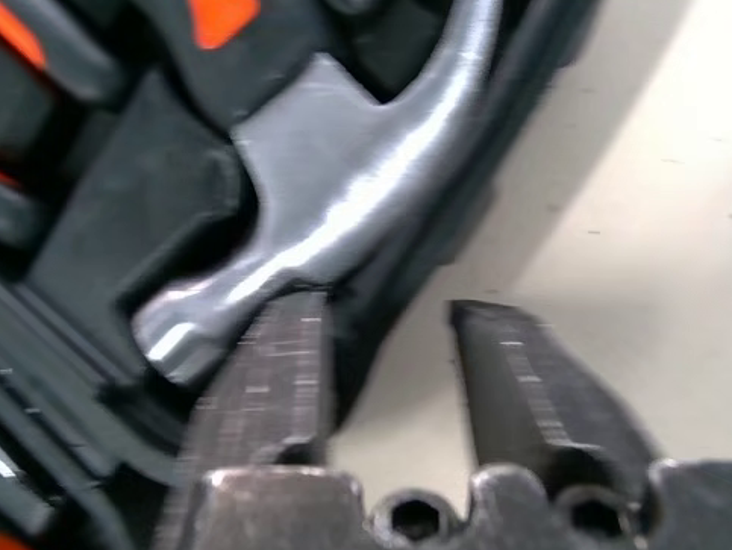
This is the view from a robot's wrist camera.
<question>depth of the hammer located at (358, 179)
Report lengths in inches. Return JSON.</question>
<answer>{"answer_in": 4.3}</answer>
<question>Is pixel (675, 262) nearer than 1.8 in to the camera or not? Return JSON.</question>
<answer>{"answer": false}</answer>
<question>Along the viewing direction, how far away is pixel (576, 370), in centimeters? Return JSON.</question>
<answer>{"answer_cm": 6.8}</answer>
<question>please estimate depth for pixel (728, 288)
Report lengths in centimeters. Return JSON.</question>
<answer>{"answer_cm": 10.3}</answer>
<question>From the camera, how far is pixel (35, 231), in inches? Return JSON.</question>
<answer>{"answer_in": 4.4}</answer>
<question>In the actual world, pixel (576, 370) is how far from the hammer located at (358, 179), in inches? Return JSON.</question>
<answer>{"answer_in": 2.2}</answer>
